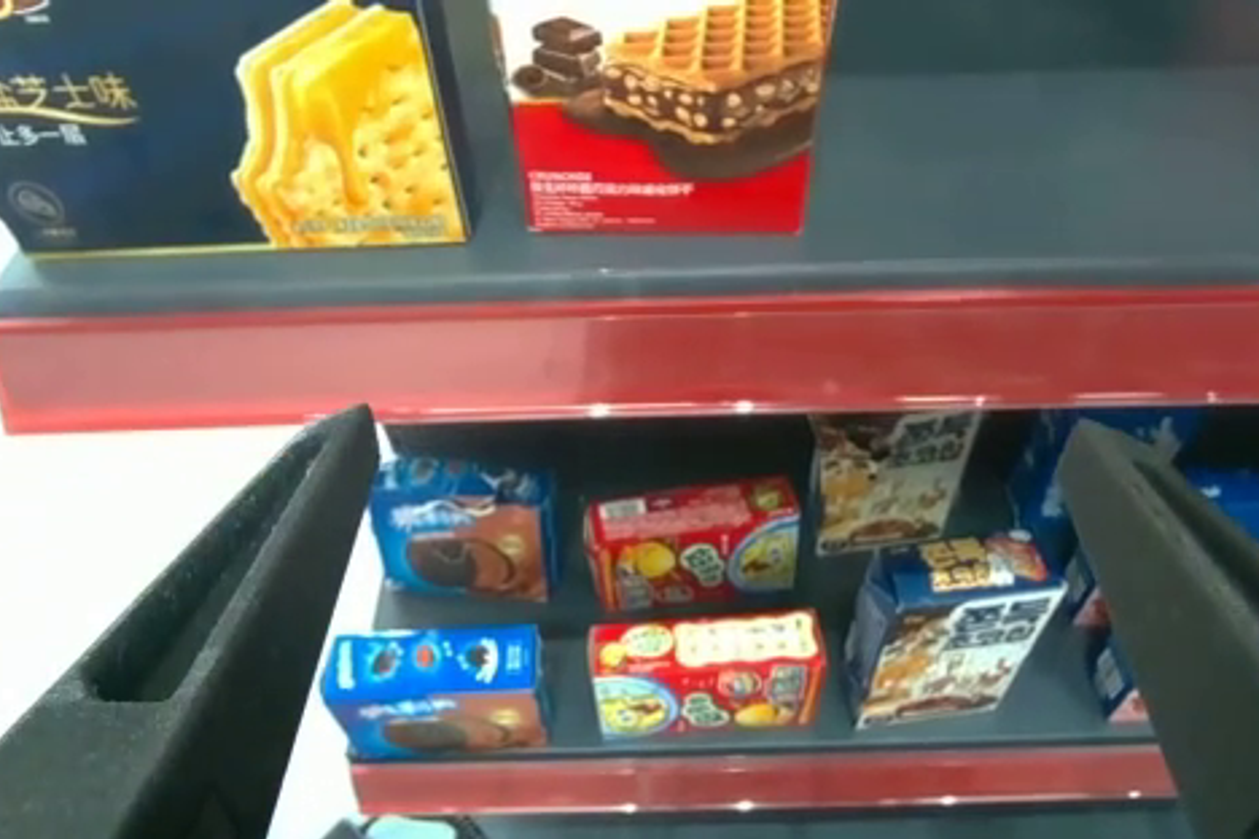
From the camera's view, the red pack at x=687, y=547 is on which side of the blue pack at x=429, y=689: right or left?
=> right
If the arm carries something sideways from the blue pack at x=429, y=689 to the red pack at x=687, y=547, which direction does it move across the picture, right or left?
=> right
